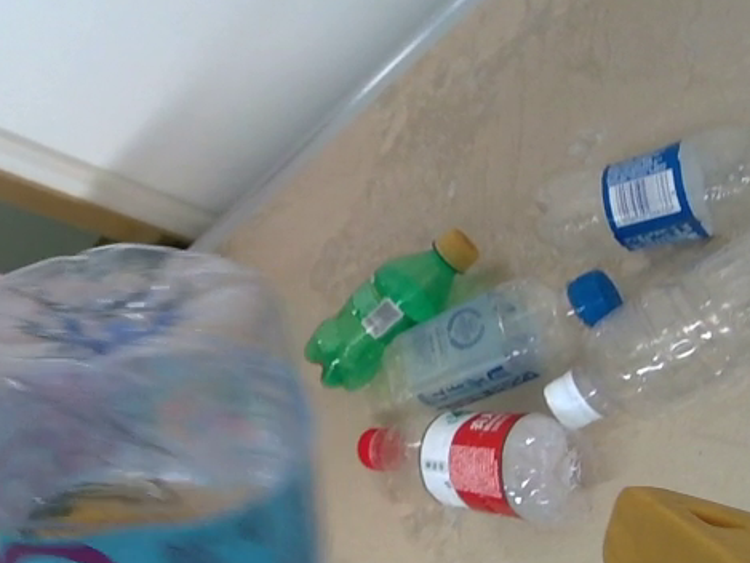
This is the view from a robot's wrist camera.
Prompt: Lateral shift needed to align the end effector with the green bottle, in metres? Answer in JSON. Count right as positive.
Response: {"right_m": 0.077}

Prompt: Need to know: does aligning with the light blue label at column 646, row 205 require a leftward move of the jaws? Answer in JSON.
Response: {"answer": false}

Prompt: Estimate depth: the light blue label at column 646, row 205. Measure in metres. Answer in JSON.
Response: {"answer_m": 0.343}

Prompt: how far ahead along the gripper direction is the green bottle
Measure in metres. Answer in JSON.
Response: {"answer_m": 0.345}

